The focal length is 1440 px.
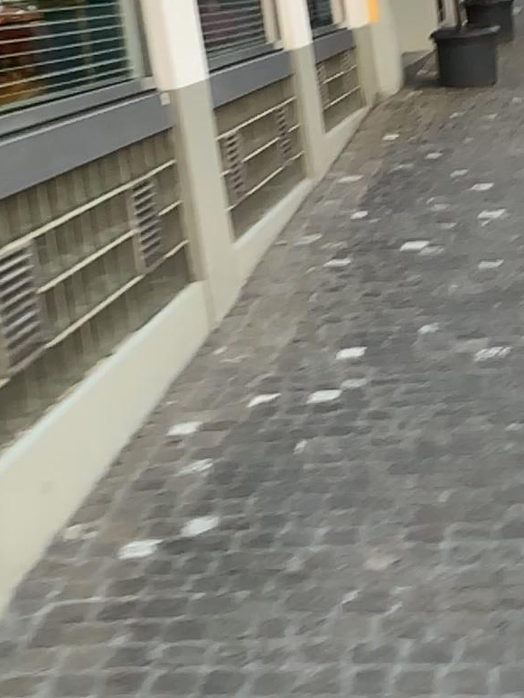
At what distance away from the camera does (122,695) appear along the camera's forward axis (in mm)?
2913

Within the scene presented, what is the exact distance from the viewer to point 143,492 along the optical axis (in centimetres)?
400

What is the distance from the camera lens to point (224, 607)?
10.7 feet

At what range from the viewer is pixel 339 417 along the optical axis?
4346mm

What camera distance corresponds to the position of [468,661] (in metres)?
2.90

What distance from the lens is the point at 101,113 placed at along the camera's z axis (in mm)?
4531

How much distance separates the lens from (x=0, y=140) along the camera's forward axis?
379 centimetres

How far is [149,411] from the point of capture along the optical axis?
4643 millimetres

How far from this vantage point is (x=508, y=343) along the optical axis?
4.79 metres
